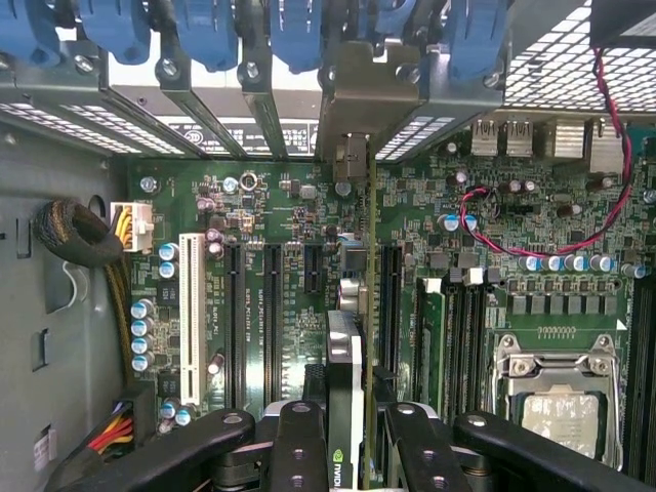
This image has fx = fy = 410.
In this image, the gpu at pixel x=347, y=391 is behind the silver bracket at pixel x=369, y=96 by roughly 0.02 metres.
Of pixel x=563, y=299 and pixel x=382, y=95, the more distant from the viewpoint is pixel x=563, y=299.
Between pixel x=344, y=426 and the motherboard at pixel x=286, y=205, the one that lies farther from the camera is the motherboard at pixel x=286, y=205.
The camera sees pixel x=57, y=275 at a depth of 0.16 metres.
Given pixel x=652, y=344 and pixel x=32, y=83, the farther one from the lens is pixel x=652, y=344.
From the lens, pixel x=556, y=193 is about 0.22 metres away.
